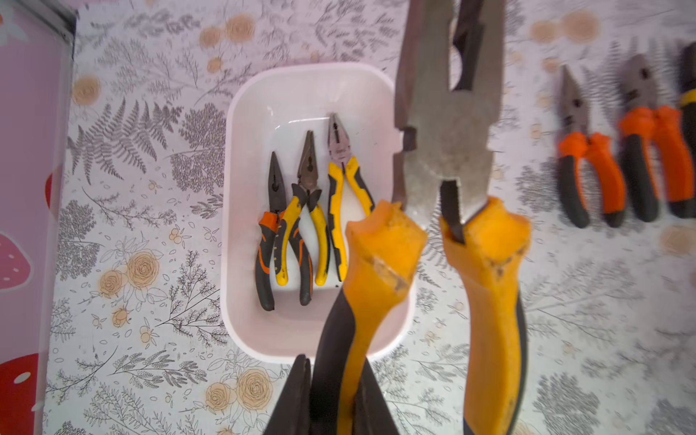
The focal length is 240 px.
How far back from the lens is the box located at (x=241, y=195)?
23.2 centimetres.
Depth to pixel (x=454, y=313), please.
24.1 centimetres.
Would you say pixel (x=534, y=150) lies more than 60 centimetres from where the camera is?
No.
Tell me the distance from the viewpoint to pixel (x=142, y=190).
28.7 centimetres.
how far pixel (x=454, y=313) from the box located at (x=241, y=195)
23.4 centimetres.
